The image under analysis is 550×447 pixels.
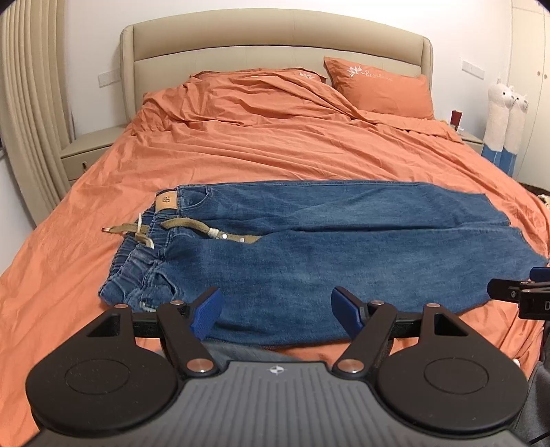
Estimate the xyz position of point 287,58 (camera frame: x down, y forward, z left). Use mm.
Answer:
(-911, 1150, -63)

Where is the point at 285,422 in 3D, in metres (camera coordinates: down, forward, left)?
(0.040, 0.041, -0.002)

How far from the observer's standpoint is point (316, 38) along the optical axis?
3.657 ft

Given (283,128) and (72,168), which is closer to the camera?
(283,128)

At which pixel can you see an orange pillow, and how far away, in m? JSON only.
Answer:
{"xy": [378, 86], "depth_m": 1.106}

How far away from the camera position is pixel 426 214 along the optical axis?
465 mm

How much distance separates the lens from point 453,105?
4.826 ft

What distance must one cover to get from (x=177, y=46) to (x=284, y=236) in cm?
129.8

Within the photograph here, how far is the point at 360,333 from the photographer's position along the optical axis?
0.243 feet

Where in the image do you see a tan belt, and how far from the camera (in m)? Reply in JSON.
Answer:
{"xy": [190, 222], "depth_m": 0.367}

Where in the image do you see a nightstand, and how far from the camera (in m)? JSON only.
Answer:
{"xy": [86, 151], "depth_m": 1.021}

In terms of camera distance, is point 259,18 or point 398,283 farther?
point 259,18

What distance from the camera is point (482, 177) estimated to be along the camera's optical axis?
0.65m

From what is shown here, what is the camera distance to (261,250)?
32.7 cm

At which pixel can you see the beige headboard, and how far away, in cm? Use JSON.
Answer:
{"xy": [275, 41], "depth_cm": 110.1}

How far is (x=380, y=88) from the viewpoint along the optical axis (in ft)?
3.63

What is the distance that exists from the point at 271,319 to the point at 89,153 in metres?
1.33

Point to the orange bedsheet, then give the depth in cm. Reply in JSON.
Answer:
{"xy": [275, 147], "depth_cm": 69.9}

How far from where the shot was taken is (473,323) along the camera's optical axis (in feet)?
0.91

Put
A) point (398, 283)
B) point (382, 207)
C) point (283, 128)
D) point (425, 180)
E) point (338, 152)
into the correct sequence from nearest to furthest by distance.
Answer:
point (398, 283) → point (382, 207) → point (425, 180) → point (338, 152) → point (283, 128)

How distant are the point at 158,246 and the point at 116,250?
85mm

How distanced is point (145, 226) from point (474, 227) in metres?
0.64
